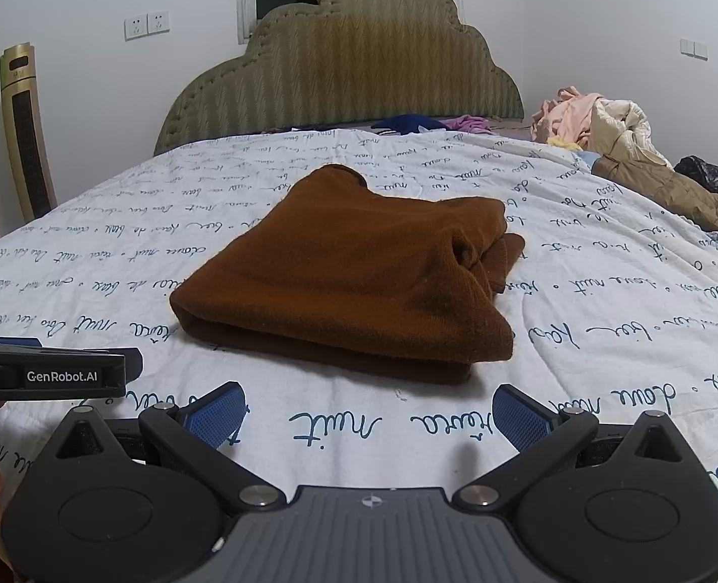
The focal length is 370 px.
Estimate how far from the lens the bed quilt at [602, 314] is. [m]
Its depth is about 0.237 metres.
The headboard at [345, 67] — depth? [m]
I'd say 1.408 metres.
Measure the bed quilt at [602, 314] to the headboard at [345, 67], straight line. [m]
Approximately 1.548 metres.
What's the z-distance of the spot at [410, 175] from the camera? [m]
Looks like 0.561 metres.
